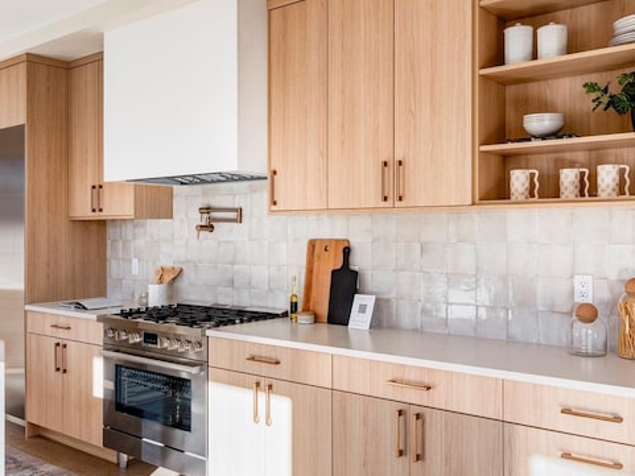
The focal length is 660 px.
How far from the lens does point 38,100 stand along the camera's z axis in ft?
14.1

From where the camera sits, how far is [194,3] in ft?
10.9

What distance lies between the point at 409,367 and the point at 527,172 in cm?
91

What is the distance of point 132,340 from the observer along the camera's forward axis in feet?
11.6

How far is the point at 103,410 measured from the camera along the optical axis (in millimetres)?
3722

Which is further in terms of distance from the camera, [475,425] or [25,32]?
[25,32]

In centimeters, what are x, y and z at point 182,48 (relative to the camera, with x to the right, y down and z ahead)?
(-70, -98, 338)

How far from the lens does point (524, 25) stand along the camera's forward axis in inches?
106

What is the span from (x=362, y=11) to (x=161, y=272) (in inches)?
84.7

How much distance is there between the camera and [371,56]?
9.45 ft

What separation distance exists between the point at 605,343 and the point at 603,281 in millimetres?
259

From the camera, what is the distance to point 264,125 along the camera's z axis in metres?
3.27

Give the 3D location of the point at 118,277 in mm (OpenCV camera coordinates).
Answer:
(-1398, 277, 4597)

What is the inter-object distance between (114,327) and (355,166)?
1.68 metres

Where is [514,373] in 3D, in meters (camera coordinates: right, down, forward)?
(0.65, 0.45, 2.19)

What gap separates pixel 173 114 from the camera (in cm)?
342

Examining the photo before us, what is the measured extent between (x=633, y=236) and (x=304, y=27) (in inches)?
67.6

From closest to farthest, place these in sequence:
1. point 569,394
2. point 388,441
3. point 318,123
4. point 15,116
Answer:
point 569,394
point 388,441
point 318,123
point 15,116

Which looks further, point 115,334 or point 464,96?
point 115,334

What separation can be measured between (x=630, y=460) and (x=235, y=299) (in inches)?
94.6

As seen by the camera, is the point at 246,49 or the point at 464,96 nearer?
the point at 464,96

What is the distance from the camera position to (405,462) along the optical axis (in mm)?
2442

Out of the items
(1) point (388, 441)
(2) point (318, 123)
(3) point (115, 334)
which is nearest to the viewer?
(1) point (388, 441)
